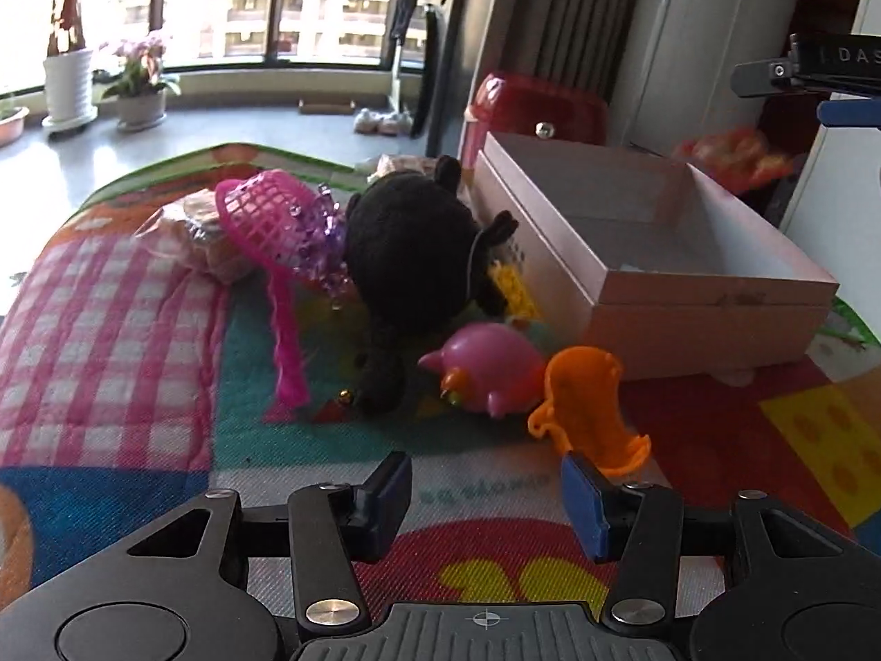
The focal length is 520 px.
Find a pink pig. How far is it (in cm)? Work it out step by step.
Location: (487, 374)
Edges: (457, 330), (523, 413)
Apparent size = sqrt((523 - 457)^2 + (413 - 330)^2) = 106 px
True size: about 4.3 cm
Distance = focal length * true size / apparent size = 520 * 4.3 / 106 = 21.1 cm
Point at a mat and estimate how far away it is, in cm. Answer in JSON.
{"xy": [138, 322], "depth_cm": 21.9}
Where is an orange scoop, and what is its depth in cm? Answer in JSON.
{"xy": [584, 407], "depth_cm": 19.7}
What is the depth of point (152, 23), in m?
1.987
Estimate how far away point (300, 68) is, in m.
2.401
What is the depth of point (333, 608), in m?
0.061
